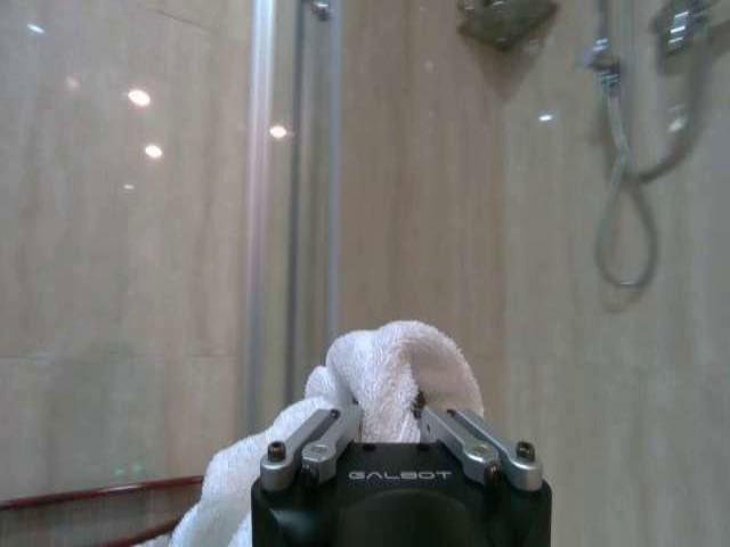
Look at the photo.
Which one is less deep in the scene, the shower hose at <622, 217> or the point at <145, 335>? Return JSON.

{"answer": "point at <145, 335>"}

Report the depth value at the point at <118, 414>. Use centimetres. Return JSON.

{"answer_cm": 78.4}

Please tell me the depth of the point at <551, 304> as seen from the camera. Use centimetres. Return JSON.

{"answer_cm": 109.7}

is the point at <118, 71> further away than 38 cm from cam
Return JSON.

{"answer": true}

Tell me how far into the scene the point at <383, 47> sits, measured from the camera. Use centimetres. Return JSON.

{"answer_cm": 111.9}

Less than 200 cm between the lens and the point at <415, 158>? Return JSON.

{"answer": true}

